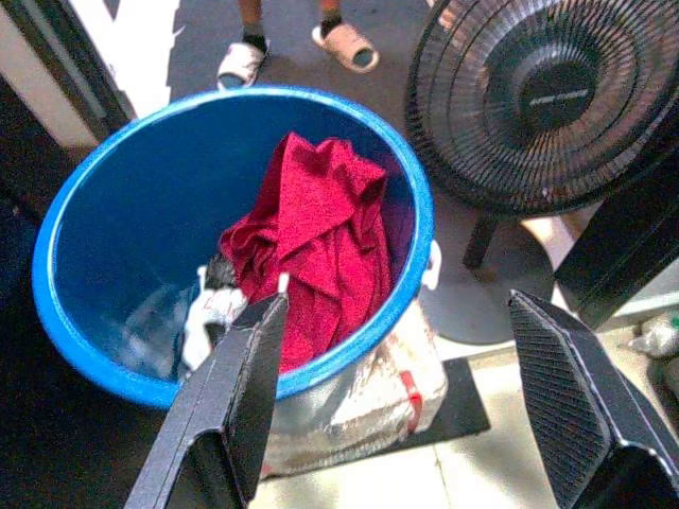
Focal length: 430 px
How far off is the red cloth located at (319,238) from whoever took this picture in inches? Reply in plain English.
The estimated depth of the red cloth located at (319,238) from the camera is 15.8 inches.
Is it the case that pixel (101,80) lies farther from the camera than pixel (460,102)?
Yes
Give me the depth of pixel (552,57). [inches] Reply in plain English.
Pixel (552,57) has a depth from the camera of 18.1 inches.
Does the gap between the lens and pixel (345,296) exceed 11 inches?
Yes
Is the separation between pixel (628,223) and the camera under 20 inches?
No
